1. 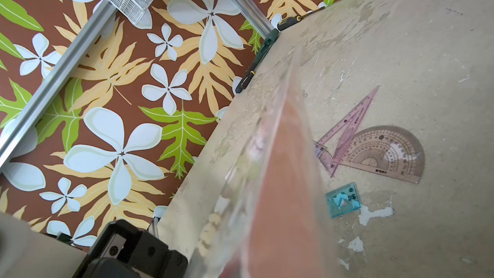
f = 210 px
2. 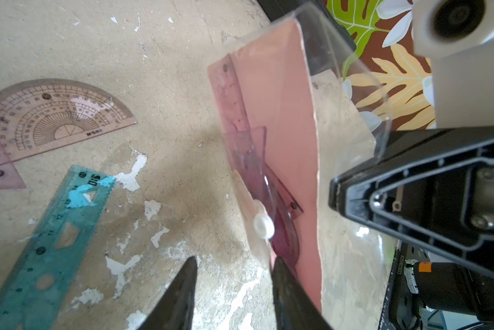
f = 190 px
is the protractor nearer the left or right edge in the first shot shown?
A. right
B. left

A.

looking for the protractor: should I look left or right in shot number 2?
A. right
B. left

B.

